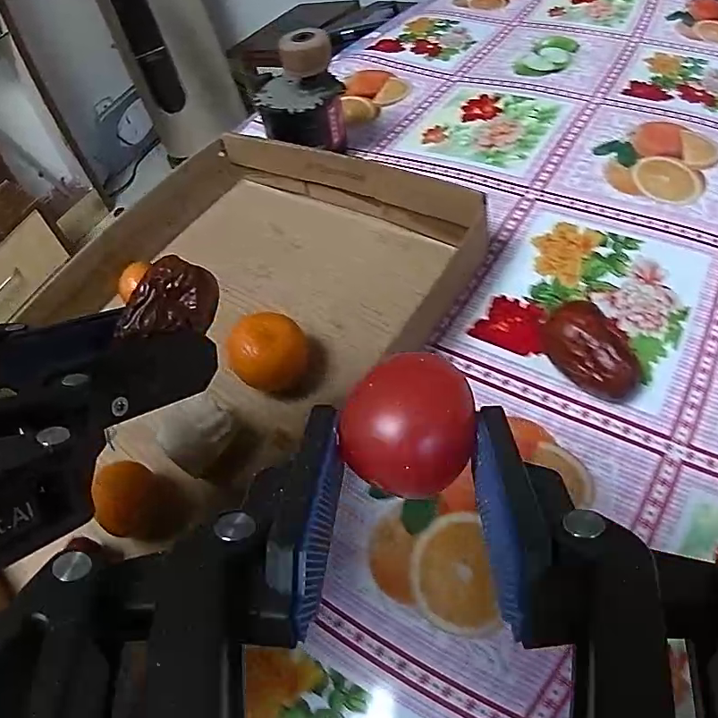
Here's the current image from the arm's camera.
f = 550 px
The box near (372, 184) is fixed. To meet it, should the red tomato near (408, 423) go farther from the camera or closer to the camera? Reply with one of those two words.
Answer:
Farther
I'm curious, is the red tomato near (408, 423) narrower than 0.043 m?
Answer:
Yep
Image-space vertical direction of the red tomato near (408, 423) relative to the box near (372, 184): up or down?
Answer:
Down
